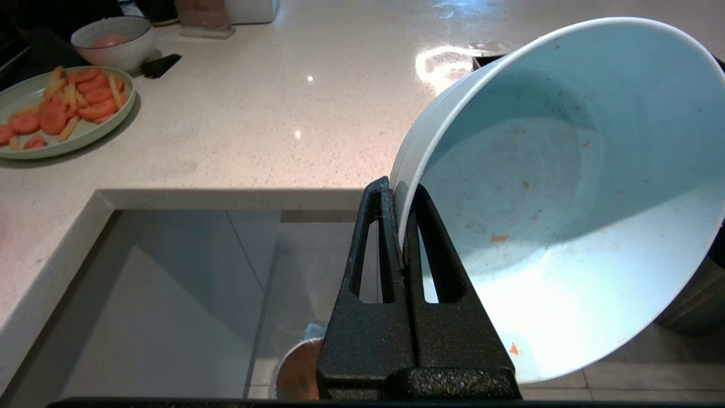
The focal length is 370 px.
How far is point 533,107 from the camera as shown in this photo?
0.600ft

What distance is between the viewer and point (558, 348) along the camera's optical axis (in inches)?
7.09

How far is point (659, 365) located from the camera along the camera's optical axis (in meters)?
1.025

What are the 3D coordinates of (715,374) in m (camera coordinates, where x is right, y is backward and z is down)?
(0.988, -1.013, 0.460)

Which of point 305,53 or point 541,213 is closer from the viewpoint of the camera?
point 541,213

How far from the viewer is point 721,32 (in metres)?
0.637

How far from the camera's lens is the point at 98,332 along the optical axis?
1.417 feet

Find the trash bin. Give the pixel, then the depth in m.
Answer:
(297,371), 0.809 m

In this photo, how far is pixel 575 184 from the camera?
20.1 cm

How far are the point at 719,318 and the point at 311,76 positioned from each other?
1.300m

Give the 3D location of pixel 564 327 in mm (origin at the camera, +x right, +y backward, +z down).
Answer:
(104, -186, 61)

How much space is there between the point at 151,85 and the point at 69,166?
18.0 centimetres

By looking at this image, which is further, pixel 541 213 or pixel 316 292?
pixel 316 292

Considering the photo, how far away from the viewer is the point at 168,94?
53.3 centimetres

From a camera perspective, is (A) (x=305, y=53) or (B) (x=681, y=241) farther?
(A) (x=305, y=53)

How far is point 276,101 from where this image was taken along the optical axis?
0.518 m

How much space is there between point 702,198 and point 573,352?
92 millimetres

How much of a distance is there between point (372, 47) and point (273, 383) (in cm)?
68.1
